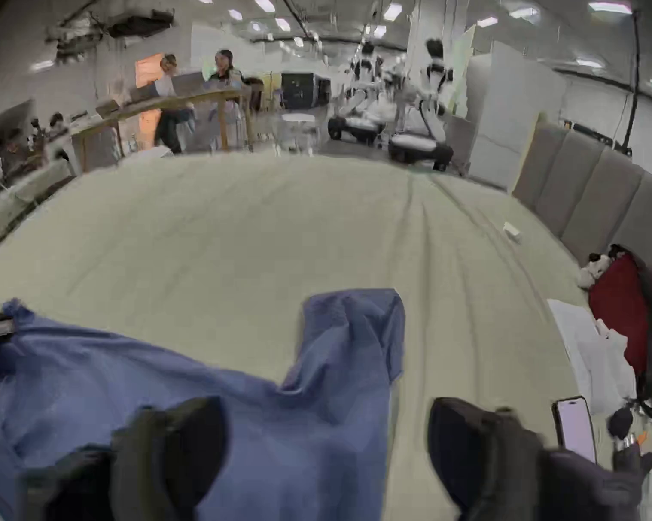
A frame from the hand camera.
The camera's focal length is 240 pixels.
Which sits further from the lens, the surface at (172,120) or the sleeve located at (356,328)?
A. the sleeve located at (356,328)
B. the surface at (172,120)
B. the surface at (172,120)
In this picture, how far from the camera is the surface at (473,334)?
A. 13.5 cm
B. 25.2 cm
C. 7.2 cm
B. 25.2 cm
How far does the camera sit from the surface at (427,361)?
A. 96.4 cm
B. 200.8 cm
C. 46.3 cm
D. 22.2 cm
D. 22.2 cm
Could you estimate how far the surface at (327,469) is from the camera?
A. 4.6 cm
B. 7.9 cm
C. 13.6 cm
C. 13.6 cm
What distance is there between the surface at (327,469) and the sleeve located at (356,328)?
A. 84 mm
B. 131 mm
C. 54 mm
B. 131 mm
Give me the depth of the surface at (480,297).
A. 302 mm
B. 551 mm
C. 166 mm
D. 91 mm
A. 302 mm
